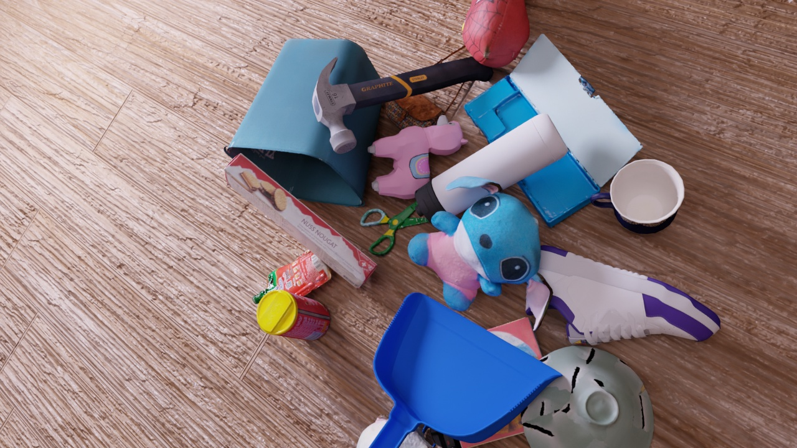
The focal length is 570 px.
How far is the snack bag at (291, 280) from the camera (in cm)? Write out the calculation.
Opposite edges: (254, 302), (323, 263)
Actual span ≈ 13.5 cm
Apparent span = √((323 − 254)² + (302 − 263)²) = 79 px
Distance from the camera = focal length × actual span ÷ apparent span = 570 × 13.5 ÷ 79 = 97.4 cm
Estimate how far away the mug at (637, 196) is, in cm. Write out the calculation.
Opposite edges: (615, 175), (674, 219)
Actual span ≈ 9.9 cm
Apparent span = √((674 − 615)² + (219 − 175)²) = 74 px
Distance from the camera = focal length × actual span ÷ apparent span = 570 × 9.9 ÷ 74 = 76.3 cm
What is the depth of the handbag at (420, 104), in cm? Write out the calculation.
Opposite edges: (382, 111), (464, 46)
Actual span ≈ 17.6 cm
Apparent span = √((464 − 382)² + (111 − 46)²) = 105 px
Distance from the camera = focal length × actual span ÷ apparent span = 570 × 17.6 ÷ 105 = 95.5 cm
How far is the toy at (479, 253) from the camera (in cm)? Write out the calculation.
Opposite edges: (413, 236), (540, 324)
Actual span ≈ 21.1 cm
Apparent span = √((540 − 413)² + (324 − 236)²) = 155 px
Distance from the camera = focal length × actual span ÷ apparent span = 570 × 21.1 ÷ 155 = 77.6 cm
